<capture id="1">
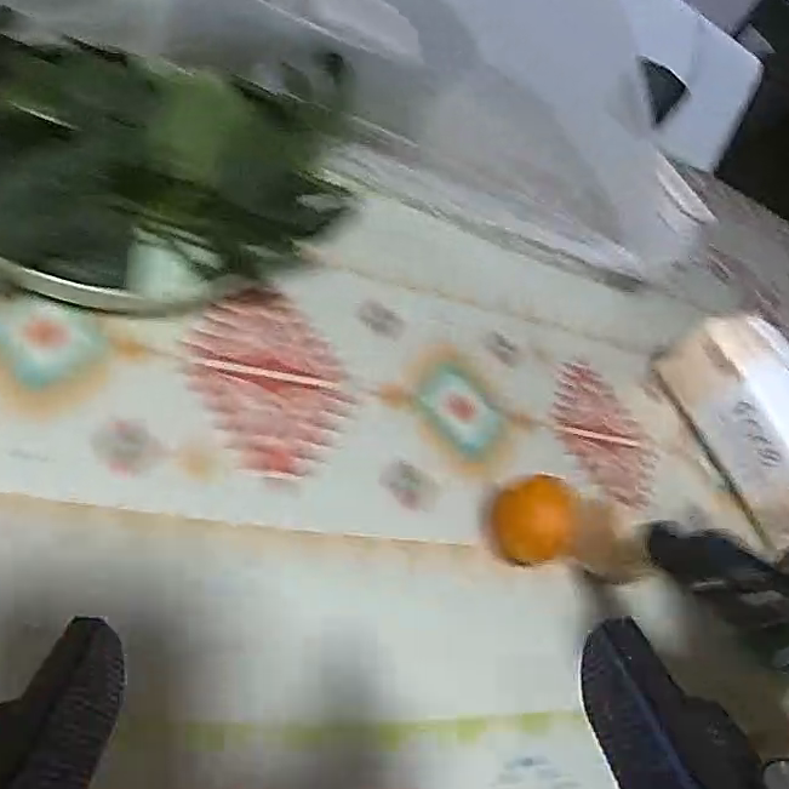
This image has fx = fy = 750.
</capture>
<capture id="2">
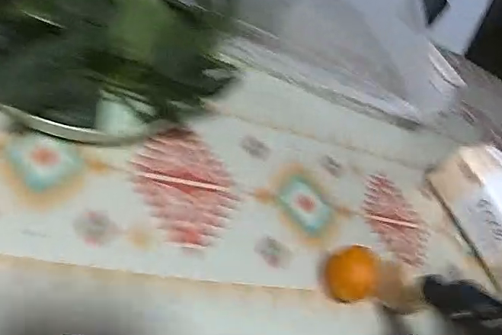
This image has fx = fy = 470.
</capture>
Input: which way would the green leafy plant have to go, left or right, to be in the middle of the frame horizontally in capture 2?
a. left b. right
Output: b. right
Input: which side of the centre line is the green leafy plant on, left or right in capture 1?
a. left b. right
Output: a. left
